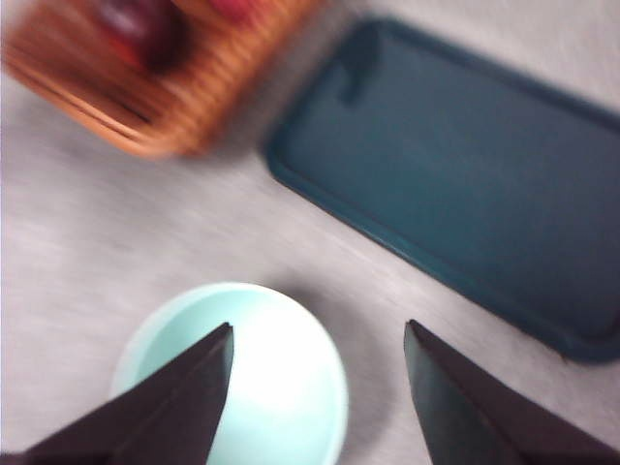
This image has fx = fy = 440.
For pointing at the plum located at (143, 27), the required shift in the wrist image is up.
The separation between the fingertips and the basket located at (145, 87) measures 31.5 centimetres.
Compared with the jaws, the plum located at (143, 27) is off to the left.
